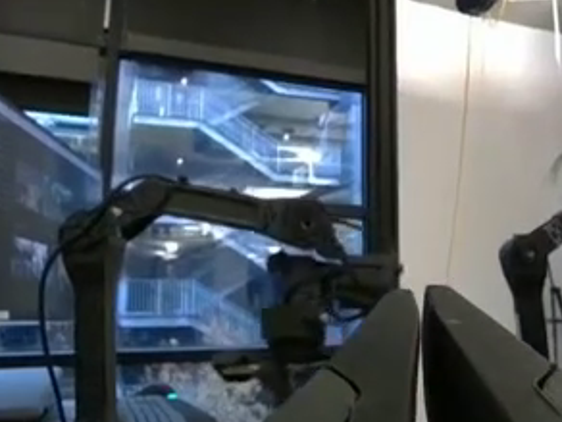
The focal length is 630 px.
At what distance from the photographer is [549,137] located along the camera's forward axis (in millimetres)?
3302

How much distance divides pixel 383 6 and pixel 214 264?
103.28 inches

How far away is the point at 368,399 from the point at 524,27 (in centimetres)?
376.3

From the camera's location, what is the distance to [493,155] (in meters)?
3.245

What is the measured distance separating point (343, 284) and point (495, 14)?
313.4 centimetres

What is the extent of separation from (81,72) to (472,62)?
2.071 m

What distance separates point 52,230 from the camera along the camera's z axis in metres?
1.264

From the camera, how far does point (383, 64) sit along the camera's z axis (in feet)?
2.794

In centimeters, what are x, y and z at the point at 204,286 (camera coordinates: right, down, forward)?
(-38.8, 39.4, 335.6)

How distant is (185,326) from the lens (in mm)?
3315

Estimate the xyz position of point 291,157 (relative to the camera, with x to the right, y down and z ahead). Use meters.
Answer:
(0.070, -0.306, 3.546)

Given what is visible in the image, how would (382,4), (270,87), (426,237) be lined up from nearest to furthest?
1. (382,4)
2. (426,237)
3. (270,87)

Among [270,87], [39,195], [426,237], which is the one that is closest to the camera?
[39,195]

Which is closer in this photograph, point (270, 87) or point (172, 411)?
point (172, 411)

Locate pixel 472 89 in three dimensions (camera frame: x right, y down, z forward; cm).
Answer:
(104.8, -66.3, 329.4)

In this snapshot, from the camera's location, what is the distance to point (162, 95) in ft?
11.366

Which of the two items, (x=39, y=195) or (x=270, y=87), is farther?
(x=270, y=87)

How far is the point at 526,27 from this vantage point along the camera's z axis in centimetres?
340.0

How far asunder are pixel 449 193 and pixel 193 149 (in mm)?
1399

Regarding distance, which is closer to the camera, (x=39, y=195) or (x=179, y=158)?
(x=39, y=195)

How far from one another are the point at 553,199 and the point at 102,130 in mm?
2418

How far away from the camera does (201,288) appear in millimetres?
3354

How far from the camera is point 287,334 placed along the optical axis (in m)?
0.665
